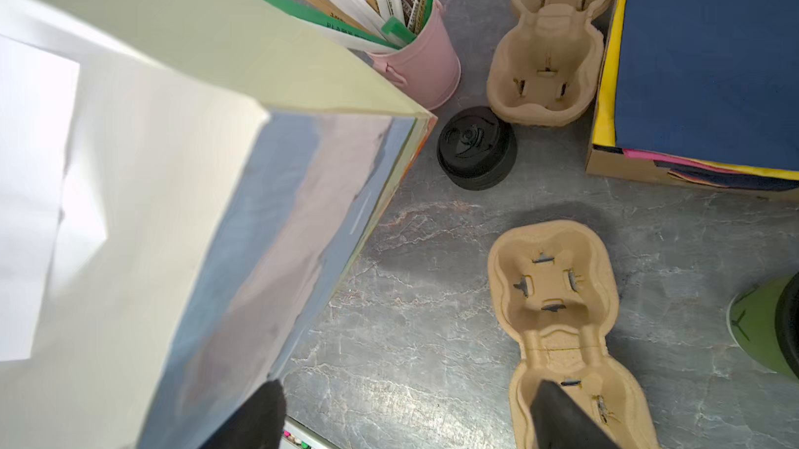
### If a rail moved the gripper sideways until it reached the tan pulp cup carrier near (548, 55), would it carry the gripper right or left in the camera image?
Right

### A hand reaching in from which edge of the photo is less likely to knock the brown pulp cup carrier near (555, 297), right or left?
Left

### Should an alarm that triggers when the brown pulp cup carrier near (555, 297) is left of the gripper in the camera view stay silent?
Yes

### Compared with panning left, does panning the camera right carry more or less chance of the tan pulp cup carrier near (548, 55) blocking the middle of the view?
More

